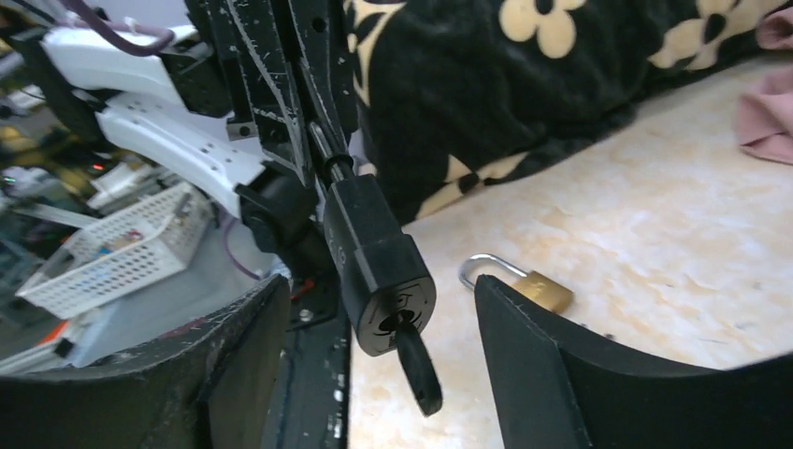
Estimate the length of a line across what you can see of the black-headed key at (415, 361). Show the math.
Real span ≈ 2.8 cm
Edge pixels: (400, 323), (435, 412)
Span in pixels = sqrt((435 - 400)^2 + (412 - 323)^2) = 96 px
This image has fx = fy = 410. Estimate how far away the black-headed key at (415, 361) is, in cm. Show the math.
Distance = focal length * real span / span in pixels = 410 * 2.8 / 96 = 12.0 cm
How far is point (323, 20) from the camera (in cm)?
19.8
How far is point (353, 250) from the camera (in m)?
0.126
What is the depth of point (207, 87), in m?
0.326
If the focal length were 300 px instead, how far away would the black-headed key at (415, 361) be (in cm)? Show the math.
Distance = focal length * real span / span in pixels = 300 * 2.8 / 96 = 8.8 cm
